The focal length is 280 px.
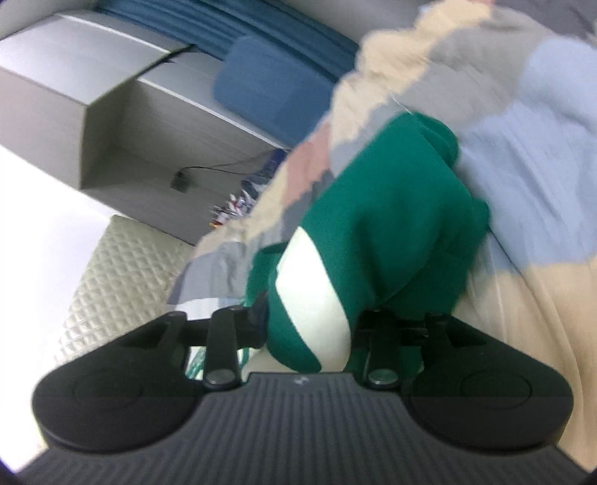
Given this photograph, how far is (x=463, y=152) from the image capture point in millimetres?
234

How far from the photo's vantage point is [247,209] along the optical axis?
1304 millimetres

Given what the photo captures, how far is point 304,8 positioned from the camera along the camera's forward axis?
64.06 inches

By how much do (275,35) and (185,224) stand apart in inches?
55.10

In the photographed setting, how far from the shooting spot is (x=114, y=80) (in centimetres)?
93.5

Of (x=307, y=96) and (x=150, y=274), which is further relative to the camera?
(x=307, y=96)

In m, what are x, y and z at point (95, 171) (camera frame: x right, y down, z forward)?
(-1.089, -0.324, 1.131)

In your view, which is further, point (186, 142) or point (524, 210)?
point (186, 142)

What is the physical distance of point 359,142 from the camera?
42.5cm

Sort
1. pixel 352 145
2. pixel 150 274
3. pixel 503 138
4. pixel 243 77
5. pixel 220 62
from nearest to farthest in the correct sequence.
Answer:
pixel 503 138 → pixel 352 145 → pixel 150 274 → pixel 243 77 → pixel 220 62

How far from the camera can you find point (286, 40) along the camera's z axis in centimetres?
154.1

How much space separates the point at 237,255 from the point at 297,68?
978 millimetres

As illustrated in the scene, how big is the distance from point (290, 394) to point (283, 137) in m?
1.473

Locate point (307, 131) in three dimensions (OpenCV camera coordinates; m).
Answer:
(0.029, -0.534, 1.386)

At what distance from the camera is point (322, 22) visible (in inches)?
67.49

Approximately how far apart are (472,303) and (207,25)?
7.804 ft

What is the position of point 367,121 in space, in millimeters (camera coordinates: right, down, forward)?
(110, -184, 423)

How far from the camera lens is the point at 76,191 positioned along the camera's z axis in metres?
1.003

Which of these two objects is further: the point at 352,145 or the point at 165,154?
the point at 165,154

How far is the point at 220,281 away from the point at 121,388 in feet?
2.100

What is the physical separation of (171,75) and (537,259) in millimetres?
1695

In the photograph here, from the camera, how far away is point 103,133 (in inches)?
40.97

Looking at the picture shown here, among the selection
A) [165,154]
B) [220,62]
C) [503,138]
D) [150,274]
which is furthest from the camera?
[220,62]
